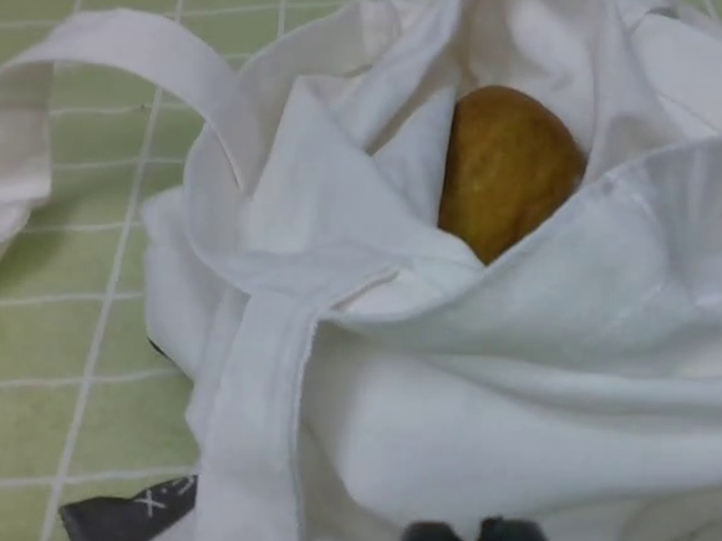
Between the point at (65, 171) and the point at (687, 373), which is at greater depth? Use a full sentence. Given the point at (65, 171) and the point at (687, 373), the farther one from the lens is the point at (65, 171).
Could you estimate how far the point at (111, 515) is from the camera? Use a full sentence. The distance between the lens and the point at (111, 515) is 29 cm.
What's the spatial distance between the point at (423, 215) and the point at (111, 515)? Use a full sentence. The point at (111, 515) lies at a distance from the point at (423, 215) of about 11 cm.
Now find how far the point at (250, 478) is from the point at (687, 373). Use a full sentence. The distance of the point at (687, 373) from the point at (250, 478) is about 10 cm.
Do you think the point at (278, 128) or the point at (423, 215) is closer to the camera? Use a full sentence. Checking the point at (278, 128) against the point at (423, 215), the one with less depth is the point at (423, 215).
